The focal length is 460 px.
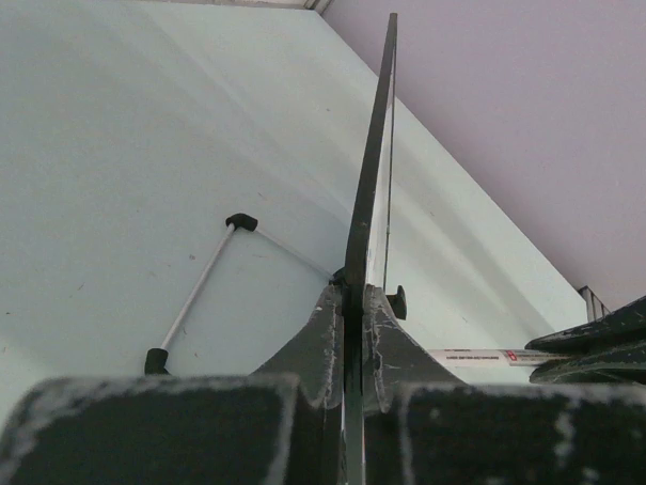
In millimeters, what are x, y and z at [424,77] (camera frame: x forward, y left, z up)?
(801, -181, 293)

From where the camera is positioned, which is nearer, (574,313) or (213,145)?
(213,145)

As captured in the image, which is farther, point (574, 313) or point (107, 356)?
point (574, 313)

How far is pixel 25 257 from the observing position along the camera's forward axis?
0.864 feet

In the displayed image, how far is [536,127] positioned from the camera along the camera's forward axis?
753 mm

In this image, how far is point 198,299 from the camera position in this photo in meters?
0.31

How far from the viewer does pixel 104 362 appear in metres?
0.26

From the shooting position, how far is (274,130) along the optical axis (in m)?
0.49

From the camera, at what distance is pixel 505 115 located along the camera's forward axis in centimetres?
76.7

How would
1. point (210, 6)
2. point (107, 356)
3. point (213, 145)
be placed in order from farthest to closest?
point (210, 6)
point (213, 145)
point (107, 356)

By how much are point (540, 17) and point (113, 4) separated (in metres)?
0.60

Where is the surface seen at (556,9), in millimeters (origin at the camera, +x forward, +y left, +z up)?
(671, -360, 359)

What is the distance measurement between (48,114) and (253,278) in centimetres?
17.9

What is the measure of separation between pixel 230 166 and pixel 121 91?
10.3 centimetres

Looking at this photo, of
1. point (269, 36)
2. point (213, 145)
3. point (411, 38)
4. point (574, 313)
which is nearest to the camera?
point (213, 145)

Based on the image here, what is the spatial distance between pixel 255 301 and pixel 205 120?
0.19 meters

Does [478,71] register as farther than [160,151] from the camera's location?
Yes

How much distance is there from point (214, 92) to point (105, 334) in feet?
0.94

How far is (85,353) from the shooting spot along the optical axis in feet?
0.83

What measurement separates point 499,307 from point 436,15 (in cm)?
49.9

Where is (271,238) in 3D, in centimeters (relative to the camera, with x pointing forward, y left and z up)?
(38.9, 4.2, 0.3)

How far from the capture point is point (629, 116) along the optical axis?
68.5 cm

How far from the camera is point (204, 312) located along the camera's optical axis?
310mm
